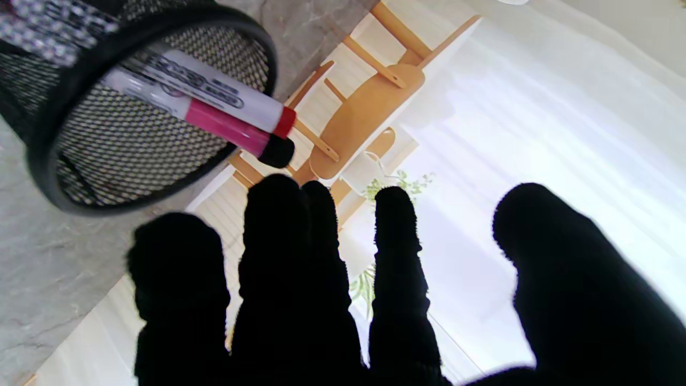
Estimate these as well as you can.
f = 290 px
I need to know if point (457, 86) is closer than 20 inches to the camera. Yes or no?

yes

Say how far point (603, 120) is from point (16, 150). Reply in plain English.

From point (603, 120) to point (16, 150) it is 18.8 inches.

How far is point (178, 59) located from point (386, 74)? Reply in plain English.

Point (386, 74) lies at a distance from point (178, 59) of about 11.6 inches.

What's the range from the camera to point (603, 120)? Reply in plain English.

The camera is separated from point (603, 120) by 11.6 inches.

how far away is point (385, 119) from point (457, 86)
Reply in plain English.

The distance separating point (457, 86) and point (385, 119) is roughly 3.5 inches.

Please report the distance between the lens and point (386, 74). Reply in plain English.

Point (386, 74) appears at a camera distance of 14.1 inches.

